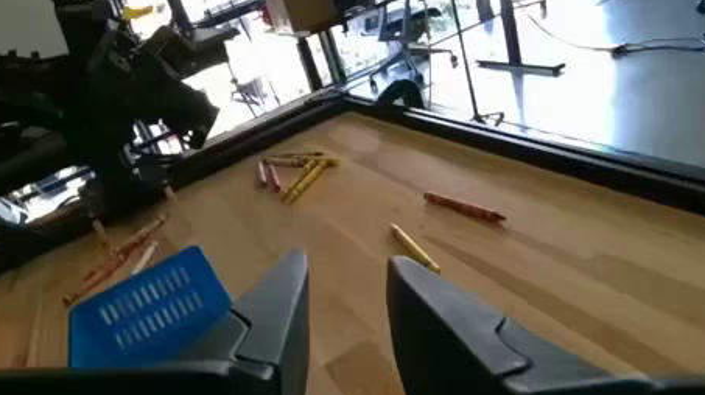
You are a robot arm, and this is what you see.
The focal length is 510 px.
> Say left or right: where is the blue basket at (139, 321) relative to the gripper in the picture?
left
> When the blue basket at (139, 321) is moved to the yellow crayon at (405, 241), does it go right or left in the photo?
right
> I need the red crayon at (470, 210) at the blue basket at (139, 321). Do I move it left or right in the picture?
left
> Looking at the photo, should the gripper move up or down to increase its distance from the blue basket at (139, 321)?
up
